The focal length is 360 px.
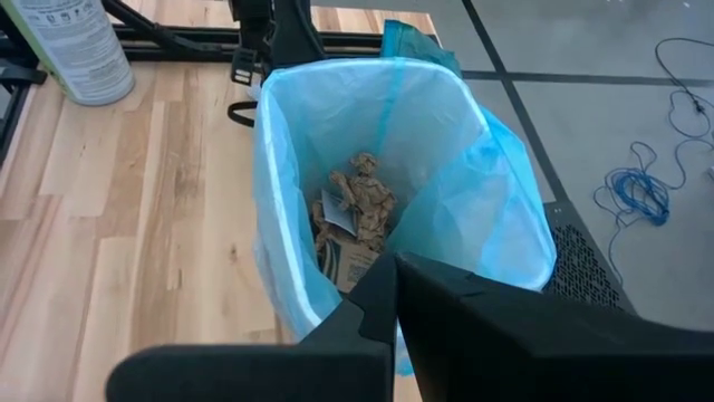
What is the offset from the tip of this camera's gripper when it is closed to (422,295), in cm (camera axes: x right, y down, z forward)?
(0.3, 0.1, -3.3)

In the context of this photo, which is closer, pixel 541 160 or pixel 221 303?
pixel 221 303

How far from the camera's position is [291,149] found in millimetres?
280

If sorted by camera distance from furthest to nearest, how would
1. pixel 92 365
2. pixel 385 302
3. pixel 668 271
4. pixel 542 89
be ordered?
pixel 542 89
pixel 668 271
pixel 92 365
pixel 385 302

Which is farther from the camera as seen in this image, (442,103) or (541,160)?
(541,160)

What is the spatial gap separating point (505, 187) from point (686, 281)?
1928 millimetres

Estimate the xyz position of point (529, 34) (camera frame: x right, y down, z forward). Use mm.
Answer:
(1107, -1090, 2314)

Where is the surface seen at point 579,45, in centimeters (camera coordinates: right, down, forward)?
(145.7, -103.7, 235.3)

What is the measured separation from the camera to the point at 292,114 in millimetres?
310

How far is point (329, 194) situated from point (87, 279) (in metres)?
0.331

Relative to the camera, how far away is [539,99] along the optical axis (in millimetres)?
2013

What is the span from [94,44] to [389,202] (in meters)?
0.481

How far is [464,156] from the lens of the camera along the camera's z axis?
303 mm

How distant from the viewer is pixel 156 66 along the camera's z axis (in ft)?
2.131

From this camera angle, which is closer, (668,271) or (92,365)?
(92,365)

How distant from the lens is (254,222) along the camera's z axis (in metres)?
0.536

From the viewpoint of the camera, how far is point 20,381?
398 mm

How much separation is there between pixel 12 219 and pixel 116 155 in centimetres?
14.9

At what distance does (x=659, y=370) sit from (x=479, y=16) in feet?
8.834

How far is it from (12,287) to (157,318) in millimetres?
177

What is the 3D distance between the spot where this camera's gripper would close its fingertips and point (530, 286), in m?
0.167

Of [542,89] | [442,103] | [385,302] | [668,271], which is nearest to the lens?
[385,302]

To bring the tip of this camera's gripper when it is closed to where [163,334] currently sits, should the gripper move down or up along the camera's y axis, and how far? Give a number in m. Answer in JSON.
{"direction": "down", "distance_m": 0.145}

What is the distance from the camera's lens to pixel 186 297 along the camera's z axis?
18.55 inches

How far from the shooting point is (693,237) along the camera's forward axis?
68.01 inches

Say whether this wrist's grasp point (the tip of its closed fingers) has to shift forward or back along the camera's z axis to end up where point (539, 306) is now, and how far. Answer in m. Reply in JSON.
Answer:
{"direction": "back", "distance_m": 0.050}

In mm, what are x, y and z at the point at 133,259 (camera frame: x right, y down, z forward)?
(-301, 76, 481)
